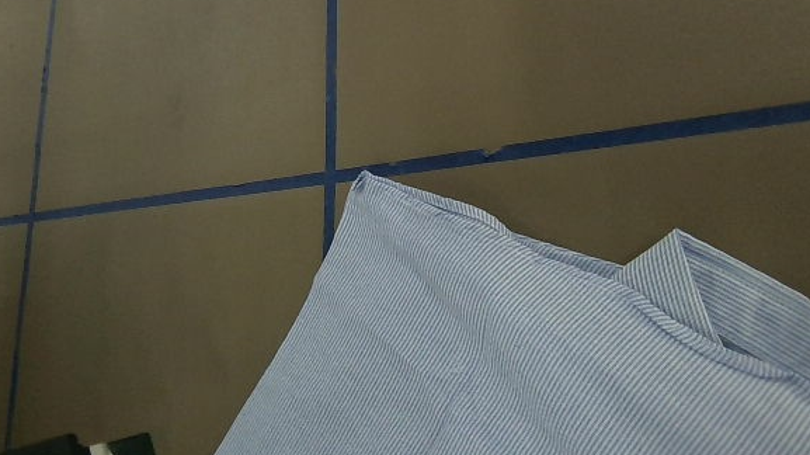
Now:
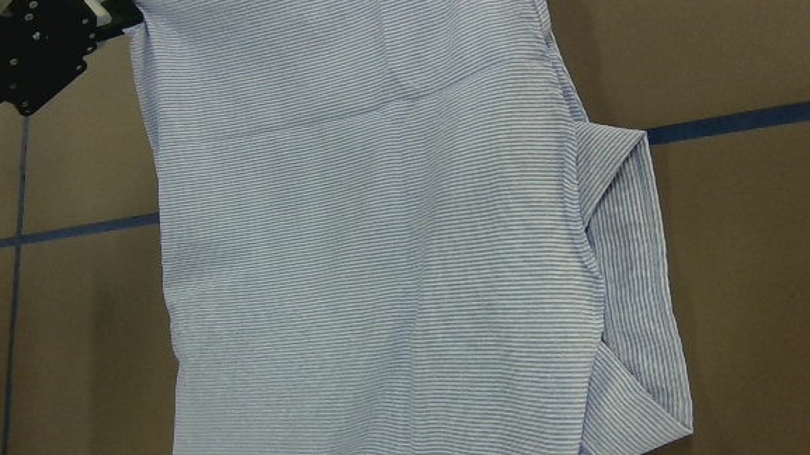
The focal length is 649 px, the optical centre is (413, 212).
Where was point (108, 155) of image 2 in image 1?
[125, 132]
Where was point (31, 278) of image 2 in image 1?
[42, 255]
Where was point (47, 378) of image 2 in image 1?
[54, 356]
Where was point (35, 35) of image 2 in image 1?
moved
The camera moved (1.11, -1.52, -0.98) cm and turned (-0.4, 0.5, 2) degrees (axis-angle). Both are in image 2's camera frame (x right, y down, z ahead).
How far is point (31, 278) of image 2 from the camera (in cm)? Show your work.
Match in image 1: (42, 255)
Lens distortion: small
Corrected for the turn = (42, 255) rotated by (0.4, -0.5, -2) degrees = (36, 264)
Disparity in y = 264 - 278 = -14 px
Pixels from centre = 264 - 212 = 52 px
Depth = (focal length × move down - pixels from centre × move ahead) / disparity = (649 × (-1.52) - 52 × (-0.98)) / (-14) = (-986.48 - (-50.96)) / (-14) = -935.52 / (-14) = 66.8 cm
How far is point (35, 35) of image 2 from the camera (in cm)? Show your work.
Match in image 1: it moved, so can't triangulate
Estimated depth ≈ 42.6 cm
